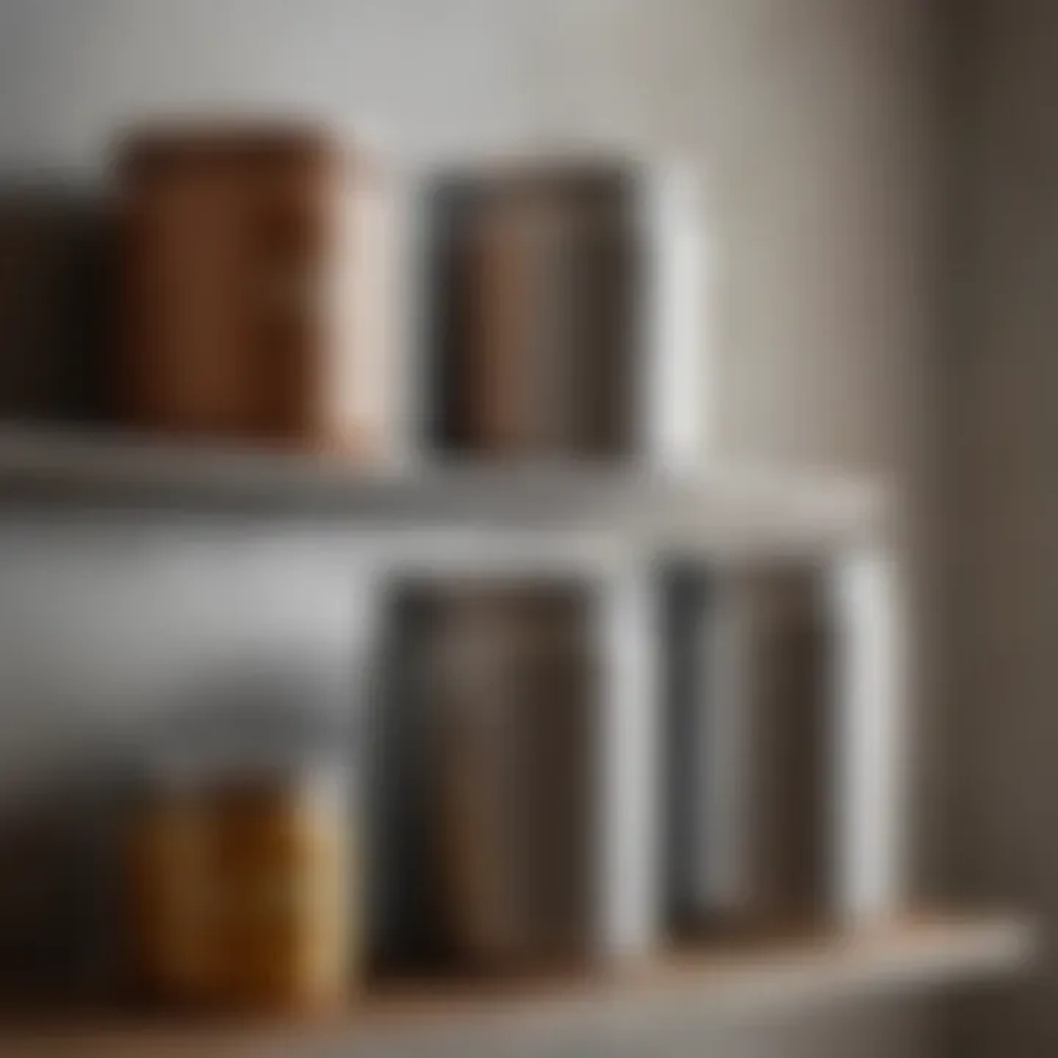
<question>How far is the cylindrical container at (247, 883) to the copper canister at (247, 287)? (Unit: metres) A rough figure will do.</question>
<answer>0.3 metres.</answer>
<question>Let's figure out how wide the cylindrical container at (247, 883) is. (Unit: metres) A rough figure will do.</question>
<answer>0.1 metres.</answer>
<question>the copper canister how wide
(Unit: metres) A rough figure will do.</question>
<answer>0.1 metres.</answer>
